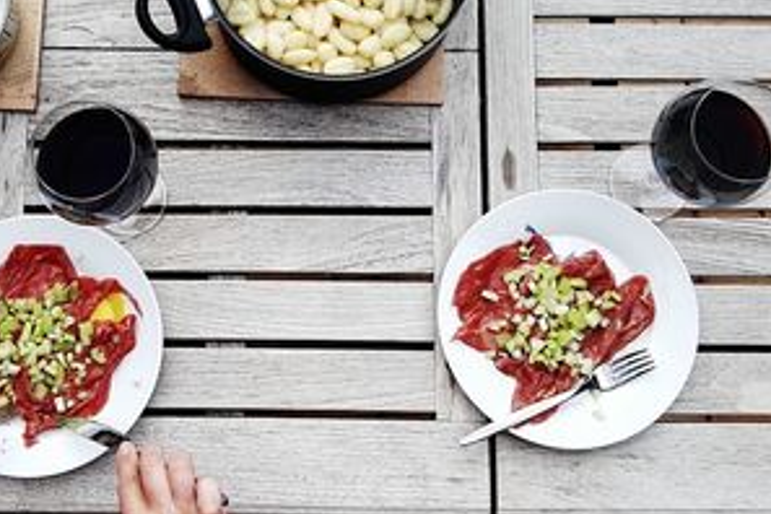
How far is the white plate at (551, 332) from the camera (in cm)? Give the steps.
Edges: (435, 314), (699, 314)
True size ≈ 26.6 cm
Size in the image = 699 - 435 = 264 px
Focal length ≈ 1110 px
Distance from the camera = focal length × true size / size in the image = 1110 × 26.6 / 264 = 111.8 cm
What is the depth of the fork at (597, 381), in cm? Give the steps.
Edges: (461, 445), (650, 351)
True size ≈ 20.9 cm
Size in the image = √((650 - 461)² + (445 - 351)²) = 211 px
Distance from the camera = focal length × true size / size in the image = 1110 × 20.9 / 211 = 109.9 cm
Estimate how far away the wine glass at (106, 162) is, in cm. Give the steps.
Edges: (113, 104), (113, 235)
True size ≈ 12.5 cm
Size in the image = 235 - 104 = 131 px
Distance from the camera = focal length × true size / size in the image = 1110 × 12.5 / 131 = 105.9 cm
